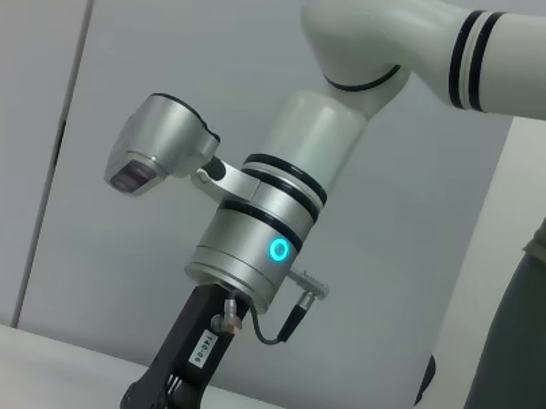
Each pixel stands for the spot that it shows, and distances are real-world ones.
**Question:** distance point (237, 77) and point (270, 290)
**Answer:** ~32.1 centimeters.

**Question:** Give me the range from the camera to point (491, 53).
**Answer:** ~46.7 centimeters.

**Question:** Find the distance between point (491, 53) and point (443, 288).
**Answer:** ~35.9 centimeters.

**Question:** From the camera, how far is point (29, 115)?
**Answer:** ~75.2 centimeters.

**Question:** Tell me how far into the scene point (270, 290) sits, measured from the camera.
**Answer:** ~47.7 centimeters.

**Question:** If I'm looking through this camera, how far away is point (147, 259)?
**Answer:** ~77.1 centimeters.

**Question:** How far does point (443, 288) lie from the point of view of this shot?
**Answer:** ~78.5 centimeters.

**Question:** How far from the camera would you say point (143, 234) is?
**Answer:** ~76.8 centimeters.

